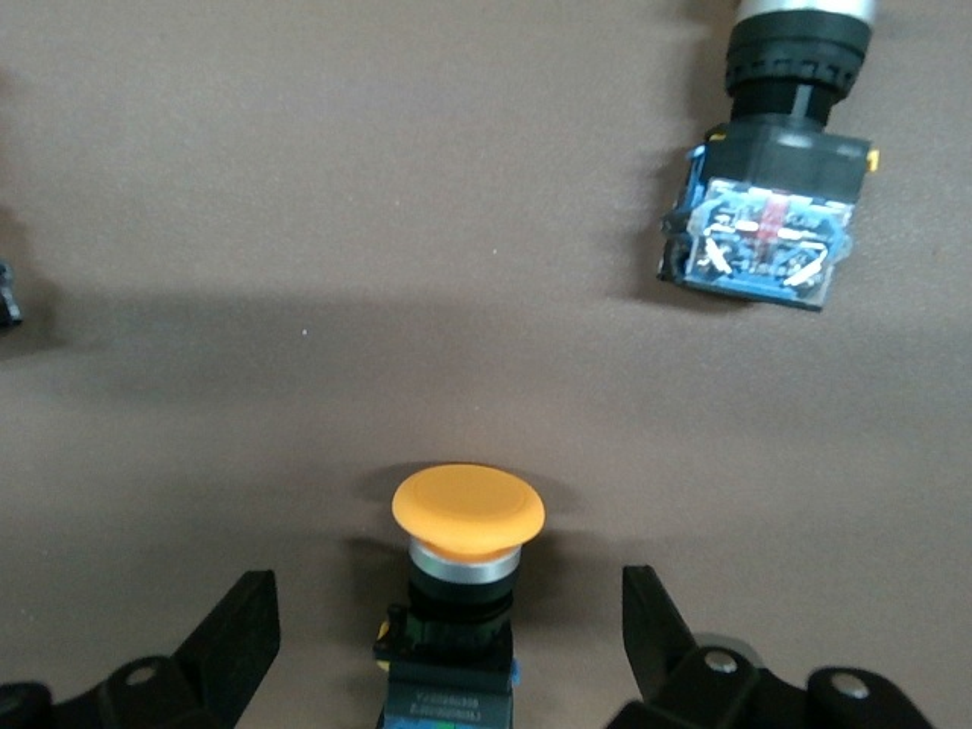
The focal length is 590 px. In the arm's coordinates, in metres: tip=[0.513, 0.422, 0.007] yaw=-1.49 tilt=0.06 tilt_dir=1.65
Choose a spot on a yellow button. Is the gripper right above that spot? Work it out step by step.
Yellow button: at (471, 512)
Spot straight below the gripper: (450, 580)
Gap right in the image ≈ 0.007 m
Gap up in the image ≈ 0.026 m
Image right, in the arm's axes = (cos(yaw), sin(yaw)) = (cos(-1.49), sin(-1.49)) = (0.081, -0.997)
Image up, in the arm's axes = (-sin(yaw), cos(yaw)) = (0.997, 0.081)
Move = gap right × image right + gap up × image up = 0.007 × (0.081, -0.997) + 0.026 × (0.997, 0.081) = (0.026, -0.005) m
New position = tip + move = (0.513, 0.422) + (0.026, -0.005) = (0.539, 0.417) m
Distance to move = √(0.026² + (-0.005)²) = 0.026 m
Lined up (within 0.02 m)? 0.026 ≥ 0.02, so no
